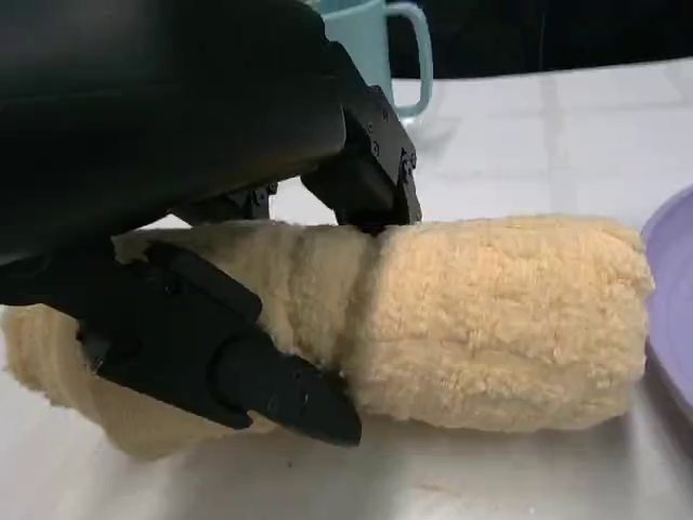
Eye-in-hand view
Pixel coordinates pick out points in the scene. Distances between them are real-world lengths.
[INFO] the spot at <455, 109> ↔ the spot at <348, 39> distance: 142 mm
[INFO] towel pixel: <509, 326>
